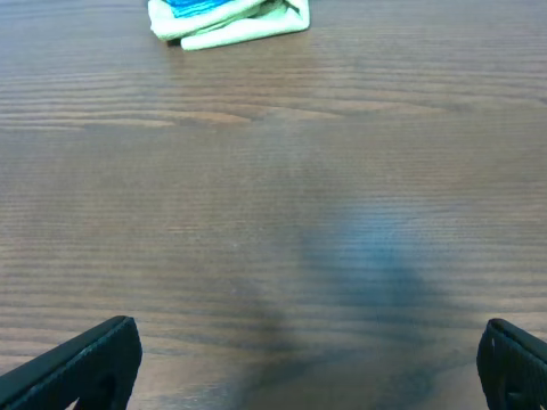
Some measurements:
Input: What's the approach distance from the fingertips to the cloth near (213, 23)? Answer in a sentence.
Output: Looking down the gripper's axis, the fingertips are behind the cloth near (213, 23) by 32.8 cm.
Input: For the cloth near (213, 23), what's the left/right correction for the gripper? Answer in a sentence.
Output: Relative to the jaws, the side-to-side position of the cloth near (213, 23) is 8.9 cm to the left.
